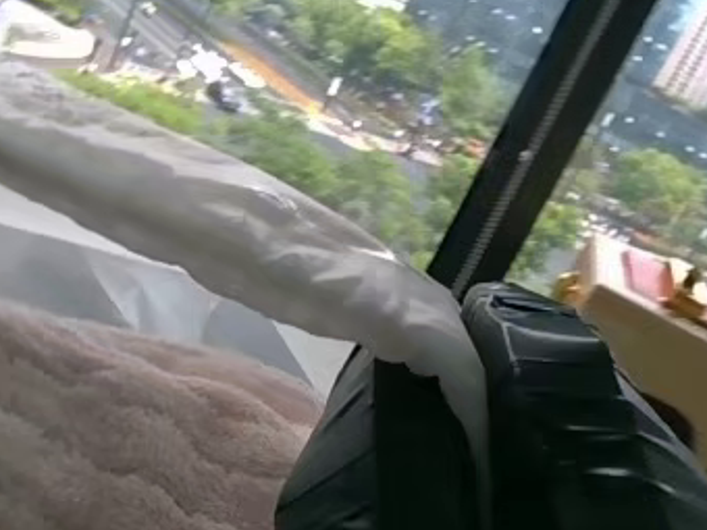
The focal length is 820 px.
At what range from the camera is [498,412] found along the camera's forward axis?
0.223 ft

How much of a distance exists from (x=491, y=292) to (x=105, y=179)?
0.126ft

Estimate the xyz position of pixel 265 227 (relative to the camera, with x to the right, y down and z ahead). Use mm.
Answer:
(-8, -3, 74)

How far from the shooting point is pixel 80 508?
4.24 inches

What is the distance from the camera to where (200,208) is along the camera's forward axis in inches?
2.87

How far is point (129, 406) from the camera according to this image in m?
0.118

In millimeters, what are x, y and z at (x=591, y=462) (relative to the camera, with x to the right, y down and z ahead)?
(18, 15, 61)

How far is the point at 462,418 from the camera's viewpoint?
69 millimetres

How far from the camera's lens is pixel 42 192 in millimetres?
74

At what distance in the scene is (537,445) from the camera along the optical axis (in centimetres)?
6.3

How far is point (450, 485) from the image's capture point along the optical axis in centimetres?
6.3

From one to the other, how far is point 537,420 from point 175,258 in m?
0.034

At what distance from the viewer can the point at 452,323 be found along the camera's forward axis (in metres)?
0.073

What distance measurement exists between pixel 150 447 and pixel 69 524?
1.4 cm

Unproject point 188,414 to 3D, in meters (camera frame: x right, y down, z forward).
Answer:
(-0.024, 0.021, 0.118)

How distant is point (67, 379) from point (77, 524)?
23 millimetres
